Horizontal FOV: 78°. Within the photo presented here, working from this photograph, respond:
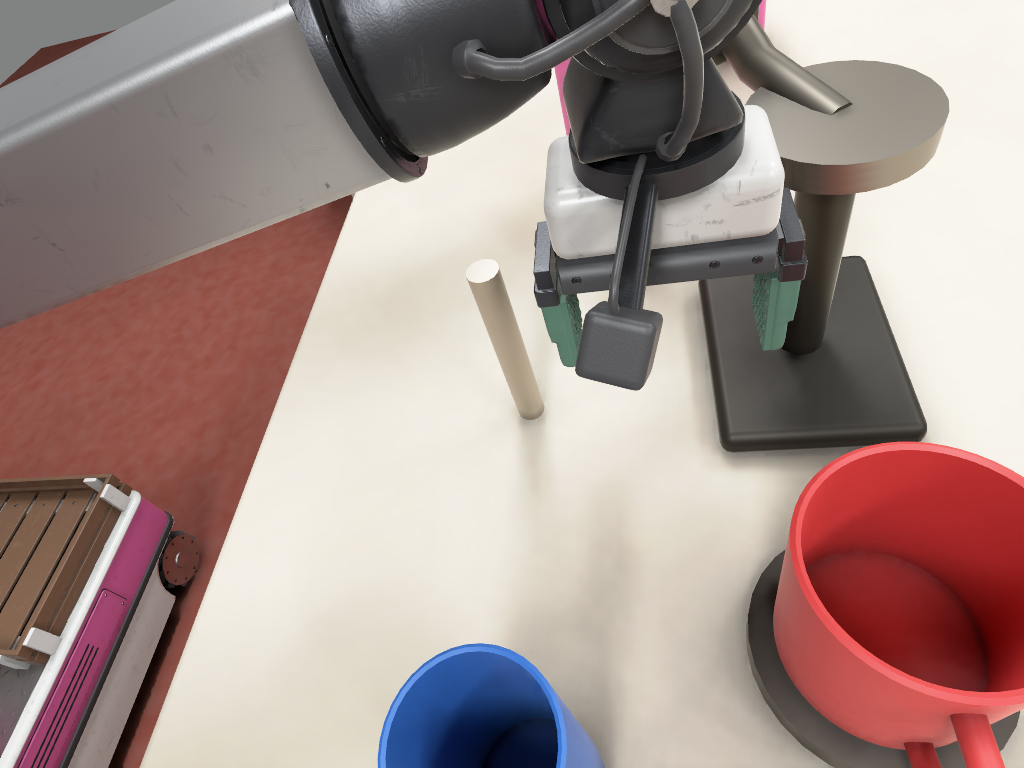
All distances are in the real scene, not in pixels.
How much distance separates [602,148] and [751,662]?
10.60 inches

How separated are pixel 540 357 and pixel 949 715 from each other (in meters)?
0.341

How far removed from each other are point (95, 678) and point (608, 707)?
3.807ft

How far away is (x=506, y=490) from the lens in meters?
0.438

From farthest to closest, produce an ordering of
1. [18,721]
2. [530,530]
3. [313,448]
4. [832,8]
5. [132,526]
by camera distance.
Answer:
[132,526] → [18,721] → [832,8] → [313,448] → [530,530]

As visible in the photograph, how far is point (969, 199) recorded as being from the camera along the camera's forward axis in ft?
1.649

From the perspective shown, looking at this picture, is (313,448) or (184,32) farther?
(313,448)

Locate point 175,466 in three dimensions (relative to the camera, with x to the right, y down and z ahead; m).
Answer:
(-0.851, 0.209, 1.605)

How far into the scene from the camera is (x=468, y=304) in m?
0.562

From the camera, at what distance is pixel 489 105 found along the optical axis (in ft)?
0.688

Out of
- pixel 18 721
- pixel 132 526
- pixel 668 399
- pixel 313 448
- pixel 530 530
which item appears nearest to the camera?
pixel 530 530

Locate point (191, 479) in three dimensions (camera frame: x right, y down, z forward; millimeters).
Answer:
(-791, 236, 1566)

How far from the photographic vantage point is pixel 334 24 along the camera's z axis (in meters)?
0.193

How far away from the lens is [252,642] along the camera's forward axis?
1.353 ft

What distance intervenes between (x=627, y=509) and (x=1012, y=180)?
0.415 meters

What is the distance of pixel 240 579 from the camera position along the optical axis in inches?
17.46

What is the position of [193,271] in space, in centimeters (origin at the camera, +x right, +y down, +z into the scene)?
(-107.1, -37.8, 213.6)

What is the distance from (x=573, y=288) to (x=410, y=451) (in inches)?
9.06

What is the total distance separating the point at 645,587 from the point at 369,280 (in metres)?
0.392

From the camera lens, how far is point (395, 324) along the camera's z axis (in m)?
0.568

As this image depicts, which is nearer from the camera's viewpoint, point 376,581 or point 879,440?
point 879,440

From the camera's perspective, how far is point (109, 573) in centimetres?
116.5

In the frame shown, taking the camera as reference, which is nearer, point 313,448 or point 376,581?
point 376,581
